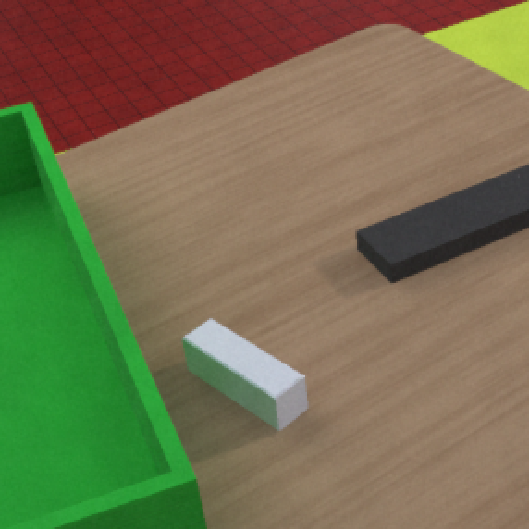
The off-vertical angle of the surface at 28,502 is 90 deg.
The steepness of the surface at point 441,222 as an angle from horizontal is 0 deg.
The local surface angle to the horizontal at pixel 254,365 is 0 deg.
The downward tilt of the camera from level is 38 deg.
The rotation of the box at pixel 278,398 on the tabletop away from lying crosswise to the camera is 46 deg.
